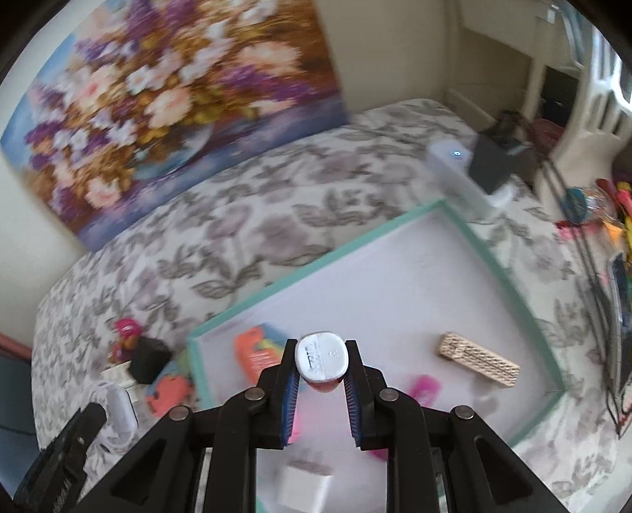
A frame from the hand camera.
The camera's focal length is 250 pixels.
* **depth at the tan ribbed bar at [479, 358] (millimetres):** 162
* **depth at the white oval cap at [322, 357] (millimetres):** 89
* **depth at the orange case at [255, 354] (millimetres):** 195
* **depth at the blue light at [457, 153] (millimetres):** 256
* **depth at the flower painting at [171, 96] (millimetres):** 262
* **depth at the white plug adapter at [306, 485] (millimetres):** 134
